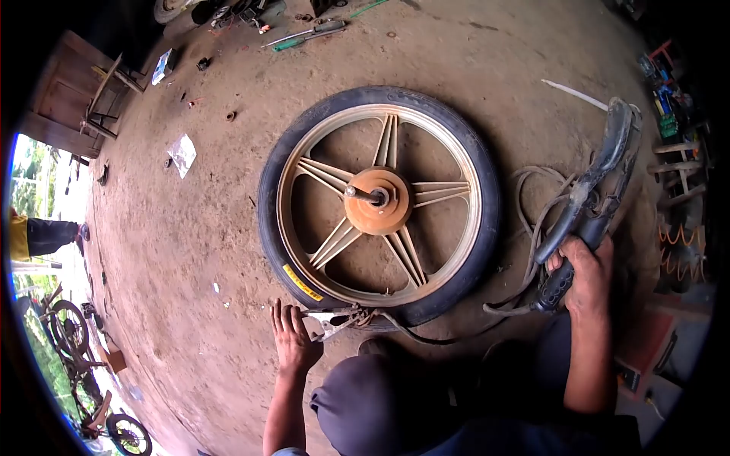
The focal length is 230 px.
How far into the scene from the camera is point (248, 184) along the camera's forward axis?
60.3 cm

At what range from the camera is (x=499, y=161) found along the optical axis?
1.812ft

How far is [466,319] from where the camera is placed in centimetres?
55.4

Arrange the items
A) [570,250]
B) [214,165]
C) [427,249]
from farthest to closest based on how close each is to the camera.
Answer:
[214,165]
[427,249]
[570,250]

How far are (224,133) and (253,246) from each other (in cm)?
39.4

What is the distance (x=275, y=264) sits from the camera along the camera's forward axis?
509 mm

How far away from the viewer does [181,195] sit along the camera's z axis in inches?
24.75

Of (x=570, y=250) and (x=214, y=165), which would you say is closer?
(x=570, y=250)

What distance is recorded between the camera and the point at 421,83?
1.888ft

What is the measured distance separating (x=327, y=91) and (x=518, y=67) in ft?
2.18

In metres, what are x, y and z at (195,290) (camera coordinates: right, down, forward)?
(-0.577, 0.226, 0.605)

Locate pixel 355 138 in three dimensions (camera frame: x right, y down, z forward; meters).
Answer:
(-0.031, -0.218, 0.581)

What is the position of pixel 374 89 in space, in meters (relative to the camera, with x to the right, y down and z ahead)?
(0.016, -0.328, 0.510)

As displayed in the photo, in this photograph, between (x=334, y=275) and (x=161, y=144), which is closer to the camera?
(x=334, y=275)

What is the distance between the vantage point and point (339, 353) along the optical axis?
1.856 ft

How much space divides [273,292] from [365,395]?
1.567 ft

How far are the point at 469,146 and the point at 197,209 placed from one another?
0.81 meters

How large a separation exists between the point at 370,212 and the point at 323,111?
0.905ft

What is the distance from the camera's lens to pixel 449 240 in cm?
55.3

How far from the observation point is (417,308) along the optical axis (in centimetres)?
48.6

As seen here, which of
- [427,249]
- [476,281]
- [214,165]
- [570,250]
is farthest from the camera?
[214,165]

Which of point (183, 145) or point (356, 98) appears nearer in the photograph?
point (356, 98)

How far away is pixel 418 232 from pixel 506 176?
29.6cm
